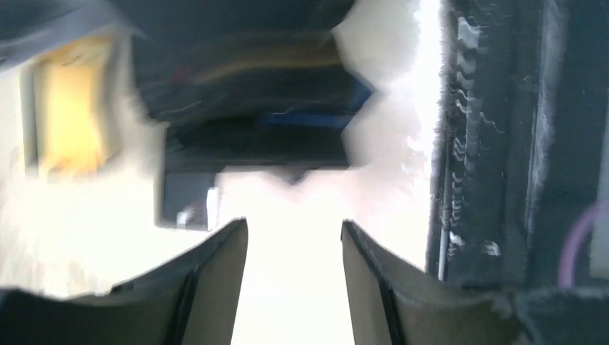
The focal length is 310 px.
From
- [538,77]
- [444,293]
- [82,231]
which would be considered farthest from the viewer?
[82,231]

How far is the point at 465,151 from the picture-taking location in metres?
0.251

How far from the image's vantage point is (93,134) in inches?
10.06

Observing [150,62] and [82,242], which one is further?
[82,242]

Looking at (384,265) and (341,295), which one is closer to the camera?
(384,265)

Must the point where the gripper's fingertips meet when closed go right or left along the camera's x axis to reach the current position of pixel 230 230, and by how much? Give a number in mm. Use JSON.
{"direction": "left", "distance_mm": 23}

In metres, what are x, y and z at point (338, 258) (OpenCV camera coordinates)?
(0.026, 0.074, 0.273)

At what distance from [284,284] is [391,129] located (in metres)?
0.166

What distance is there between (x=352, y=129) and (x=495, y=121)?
11.3 cm

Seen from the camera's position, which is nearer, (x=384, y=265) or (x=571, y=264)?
(x=384, y=265)

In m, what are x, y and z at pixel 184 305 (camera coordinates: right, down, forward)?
(-0.028, 0.030, 0.070)

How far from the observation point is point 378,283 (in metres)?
0.075

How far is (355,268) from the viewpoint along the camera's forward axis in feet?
0.336

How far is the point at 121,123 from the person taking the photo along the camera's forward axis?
0.279 meters

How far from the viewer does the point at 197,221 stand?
0.923 ft

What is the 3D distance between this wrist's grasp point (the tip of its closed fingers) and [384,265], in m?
0.067

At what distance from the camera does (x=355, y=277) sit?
10.1 centimetres

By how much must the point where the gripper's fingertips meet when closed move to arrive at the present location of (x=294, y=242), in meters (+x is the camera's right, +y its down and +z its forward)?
(-0.005, 0.036, 0.127)

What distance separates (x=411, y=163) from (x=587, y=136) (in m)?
0.132

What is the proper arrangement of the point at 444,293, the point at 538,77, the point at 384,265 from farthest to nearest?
the point at 538,77, the point at 384,265, the point at 444,293

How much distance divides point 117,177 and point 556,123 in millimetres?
376

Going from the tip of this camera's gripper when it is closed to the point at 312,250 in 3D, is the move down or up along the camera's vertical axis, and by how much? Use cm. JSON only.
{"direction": "down", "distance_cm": 4.3}

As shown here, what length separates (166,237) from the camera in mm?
286

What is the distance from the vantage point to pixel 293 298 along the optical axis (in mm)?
281

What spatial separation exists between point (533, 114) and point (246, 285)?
0.922 feet

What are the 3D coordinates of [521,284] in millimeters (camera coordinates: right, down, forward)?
(177, 91, 254)

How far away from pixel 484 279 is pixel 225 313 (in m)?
0.237
